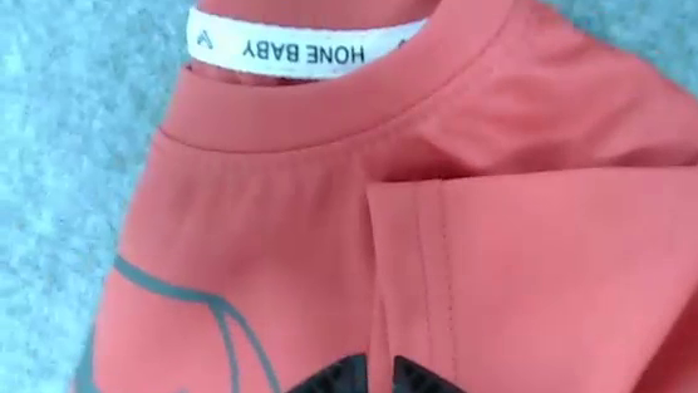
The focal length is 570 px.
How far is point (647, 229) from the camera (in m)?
0.12
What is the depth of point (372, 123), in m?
0.13
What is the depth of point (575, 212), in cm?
12.2
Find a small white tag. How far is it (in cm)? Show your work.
Location: (305, 54)
Edges: (188, 40), (392, 51)
Span in pixels = sqrt((392 - 188)**2 + (51 - 40)**2) = 204 px
Actual span ~ 4.7 cm
Distance from the camera = focal length * actual span / span in pixels = 570 * 4.7 / 204 = 13.1 cm
